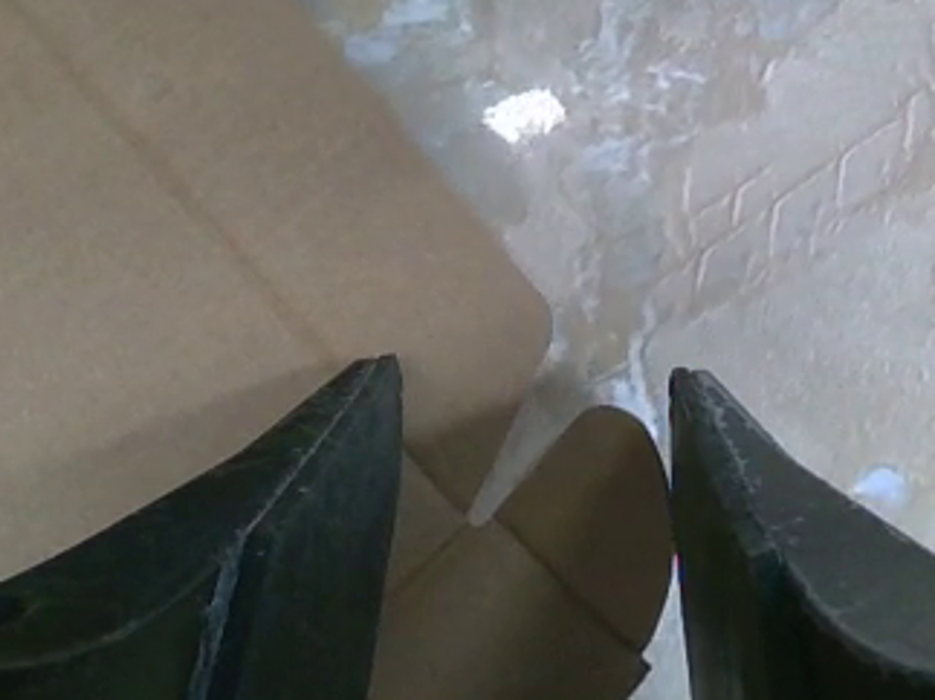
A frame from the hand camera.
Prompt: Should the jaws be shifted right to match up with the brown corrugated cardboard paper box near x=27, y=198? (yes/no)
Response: No

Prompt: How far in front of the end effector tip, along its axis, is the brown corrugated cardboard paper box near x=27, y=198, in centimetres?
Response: 1.7 centimetres

